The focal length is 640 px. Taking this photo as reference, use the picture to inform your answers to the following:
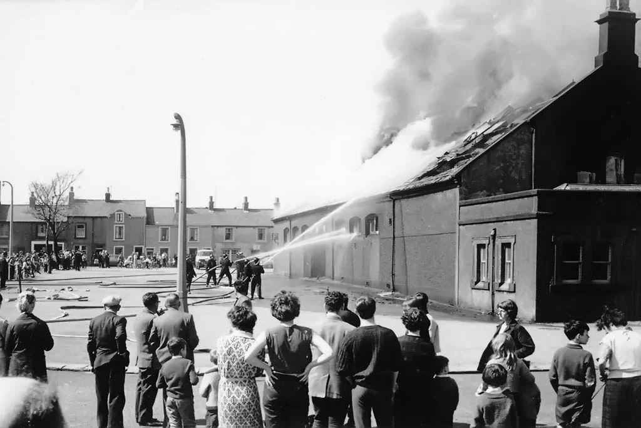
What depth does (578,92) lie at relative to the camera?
21672 mm

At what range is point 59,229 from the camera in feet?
65.7

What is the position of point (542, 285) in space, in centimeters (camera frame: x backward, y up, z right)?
(-1856, -206, 640)

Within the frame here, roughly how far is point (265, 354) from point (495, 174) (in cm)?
1789

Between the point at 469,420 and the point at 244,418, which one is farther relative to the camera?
the point at 469,420

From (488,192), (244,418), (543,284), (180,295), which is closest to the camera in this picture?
(244,418)

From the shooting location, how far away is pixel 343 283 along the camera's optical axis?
2538 cm

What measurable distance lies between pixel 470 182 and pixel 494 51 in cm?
459

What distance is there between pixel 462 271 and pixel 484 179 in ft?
10.7

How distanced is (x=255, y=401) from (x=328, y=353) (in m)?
0.81

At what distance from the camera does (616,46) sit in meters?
21.6

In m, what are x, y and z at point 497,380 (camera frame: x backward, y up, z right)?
(-5.61, -1.45, 1.54)

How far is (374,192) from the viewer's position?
2584 cm

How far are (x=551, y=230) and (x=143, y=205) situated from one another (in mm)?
11424

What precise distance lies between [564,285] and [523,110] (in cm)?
746

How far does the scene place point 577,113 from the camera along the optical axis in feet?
71.7

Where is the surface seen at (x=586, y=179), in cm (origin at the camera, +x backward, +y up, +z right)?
(-2214, 119, 917)

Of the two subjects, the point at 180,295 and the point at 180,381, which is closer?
the point at 180,381

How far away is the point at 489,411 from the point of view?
18.6 feet

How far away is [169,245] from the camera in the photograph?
21.9m

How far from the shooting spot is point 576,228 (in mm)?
18766

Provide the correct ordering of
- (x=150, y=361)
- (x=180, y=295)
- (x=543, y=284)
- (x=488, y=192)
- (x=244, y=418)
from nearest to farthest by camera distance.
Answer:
(x=244, y=418), (x=150, y=361), (x=180, y=295), (x=543, y=284), (x=488, y=192)
